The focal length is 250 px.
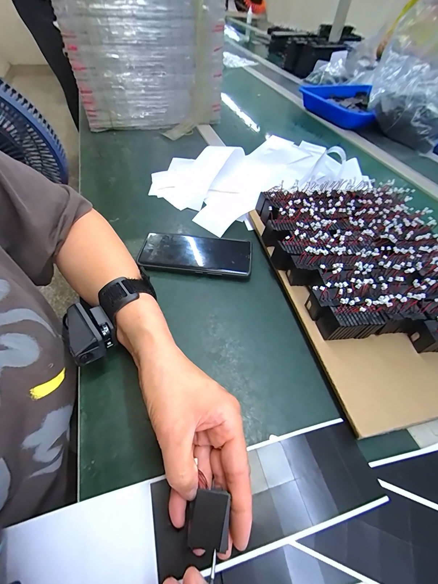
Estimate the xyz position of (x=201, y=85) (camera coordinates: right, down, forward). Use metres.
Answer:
(-0.043, -0.511, 0.625)

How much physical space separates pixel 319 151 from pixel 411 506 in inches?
26.27

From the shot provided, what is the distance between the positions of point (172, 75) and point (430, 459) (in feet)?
2.701

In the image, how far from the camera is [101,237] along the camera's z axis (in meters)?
0.302

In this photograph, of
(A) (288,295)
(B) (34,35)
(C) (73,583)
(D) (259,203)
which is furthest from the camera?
(B) (34,35)

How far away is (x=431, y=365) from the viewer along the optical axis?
0.281m

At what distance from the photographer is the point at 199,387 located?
0.201m

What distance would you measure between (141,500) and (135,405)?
0.250ft

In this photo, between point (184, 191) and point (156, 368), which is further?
point (184, 191)

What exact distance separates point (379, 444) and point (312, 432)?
0.216 ft

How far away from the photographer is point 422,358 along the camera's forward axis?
28.5 centimetres

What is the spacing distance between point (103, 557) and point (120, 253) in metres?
0.265

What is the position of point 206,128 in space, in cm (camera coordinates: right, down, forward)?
(-3.4, -43.6, 67.5)

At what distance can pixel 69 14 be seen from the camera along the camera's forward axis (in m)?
0.479

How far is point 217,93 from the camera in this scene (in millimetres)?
638

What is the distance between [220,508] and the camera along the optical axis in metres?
0.181

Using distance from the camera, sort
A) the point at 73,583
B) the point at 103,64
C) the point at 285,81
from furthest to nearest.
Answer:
the point at 285,81
the point at 103,64
the point at 73,583

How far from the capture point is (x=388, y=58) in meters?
0.722

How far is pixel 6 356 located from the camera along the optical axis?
8.51 inches

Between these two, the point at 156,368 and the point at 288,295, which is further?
the point at 288,295

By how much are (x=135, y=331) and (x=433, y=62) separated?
4.121ft

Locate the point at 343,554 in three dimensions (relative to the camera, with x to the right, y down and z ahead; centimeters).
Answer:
(9.2, 19.4, 18.6)
